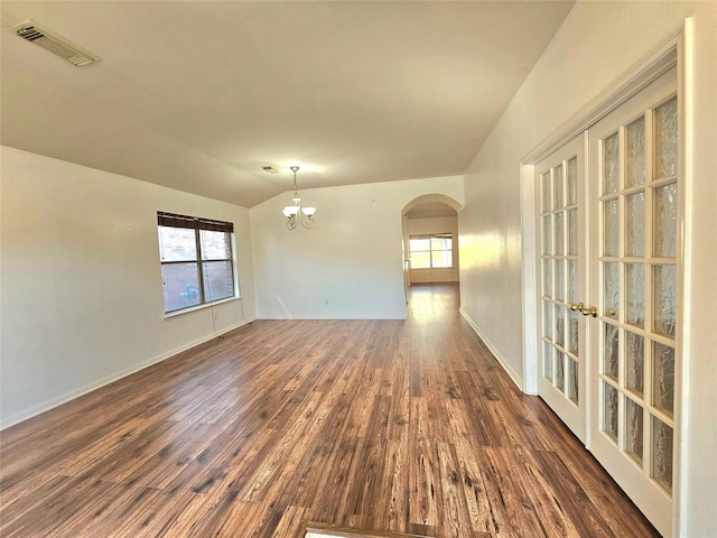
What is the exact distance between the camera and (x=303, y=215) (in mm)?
6734

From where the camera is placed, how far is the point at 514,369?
124 inches

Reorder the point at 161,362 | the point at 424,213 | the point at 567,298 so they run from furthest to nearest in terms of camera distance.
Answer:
1. the point at 424,213
2. the point at 161,362
3. the point at 567,298

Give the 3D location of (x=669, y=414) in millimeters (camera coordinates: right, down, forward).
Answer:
(1323, 617, 1342)

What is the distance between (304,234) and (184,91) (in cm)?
428

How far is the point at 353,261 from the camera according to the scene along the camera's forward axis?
6523mm

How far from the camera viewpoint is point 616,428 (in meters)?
1.76

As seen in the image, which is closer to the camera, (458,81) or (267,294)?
(458,81)

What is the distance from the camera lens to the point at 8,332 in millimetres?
2789

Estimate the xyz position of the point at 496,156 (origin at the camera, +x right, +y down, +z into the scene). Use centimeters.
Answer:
(155, -126, 352)

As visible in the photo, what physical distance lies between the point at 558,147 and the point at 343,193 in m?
4.63

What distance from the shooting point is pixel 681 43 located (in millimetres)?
1115

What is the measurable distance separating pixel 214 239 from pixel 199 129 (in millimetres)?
2929

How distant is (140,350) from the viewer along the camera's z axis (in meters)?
4.09

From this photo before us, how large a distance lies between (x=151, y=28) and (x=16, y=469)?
3.00 m

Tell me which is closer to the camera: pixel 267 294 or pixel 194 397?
pixel 194 397

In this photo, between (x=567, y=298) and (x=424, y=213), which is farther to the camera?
(x=424, y=213)

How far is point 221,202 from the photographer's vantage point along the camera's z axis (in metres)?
5.89

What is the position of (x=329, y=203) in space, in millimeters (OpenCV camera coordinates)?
(-591, -1356, 6527)

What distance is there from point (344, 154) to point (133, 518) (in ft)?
13.3

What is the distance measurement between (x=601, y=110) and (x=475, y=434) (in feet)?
7.12

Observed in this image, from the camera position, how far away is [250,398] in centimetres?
305

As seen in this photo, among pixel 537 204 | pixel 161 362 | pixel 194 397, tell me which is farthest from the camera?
pixel 161 362
